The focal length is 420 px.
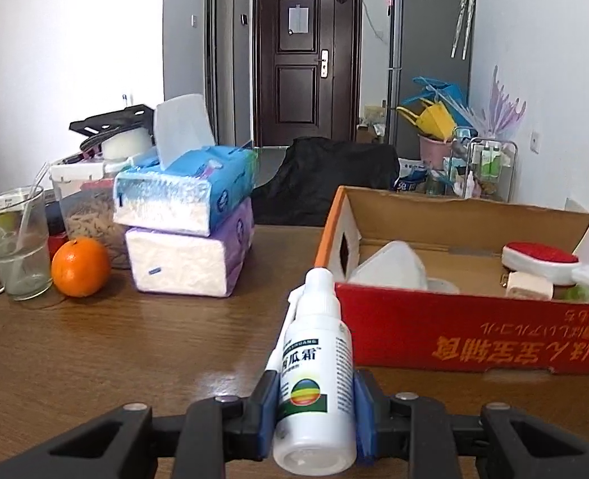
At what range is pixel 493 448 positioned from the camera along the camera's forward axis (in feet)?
0.249

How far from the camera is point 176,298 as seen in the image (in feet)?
1.290

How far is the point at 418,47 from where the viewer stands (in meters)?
2.635

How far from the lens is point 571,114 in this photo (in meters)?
1.264

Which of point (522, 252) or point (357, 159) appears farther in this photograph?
point (357, 159)

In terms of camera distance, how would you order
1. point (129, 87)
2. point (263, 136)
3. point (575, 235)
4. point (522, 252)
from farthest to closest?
point (263, 136) > point (129, 87) > point (575, 235) > point (522, 252)

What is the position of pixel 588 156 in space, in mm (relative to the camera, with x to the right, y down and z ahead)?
(988, -307, 1157)

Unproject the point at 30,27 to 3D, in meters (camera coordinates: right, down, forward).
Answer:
(-1.945, -1.594, 2.344)

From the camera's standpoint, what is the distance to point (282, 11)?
4181mm

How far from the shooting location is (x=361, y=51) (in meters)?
4.227

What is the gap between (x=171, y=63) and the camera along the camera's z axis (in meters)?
2.565

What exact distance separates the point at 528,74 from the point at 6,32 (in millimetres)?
3474

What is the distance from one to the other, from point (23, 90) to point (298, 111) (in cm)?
294.6

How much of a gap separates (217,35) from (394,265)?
12.907ft

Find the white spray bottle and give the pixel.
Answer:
[318,379]

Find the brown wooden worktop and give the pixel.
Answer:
(40, 374)

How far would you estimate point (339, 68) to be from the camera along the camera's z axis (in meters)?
4.353

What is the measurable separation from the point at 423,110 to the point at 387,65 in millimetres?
1906

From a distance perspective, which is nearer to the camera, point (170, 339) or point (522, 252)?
point (170, 339)
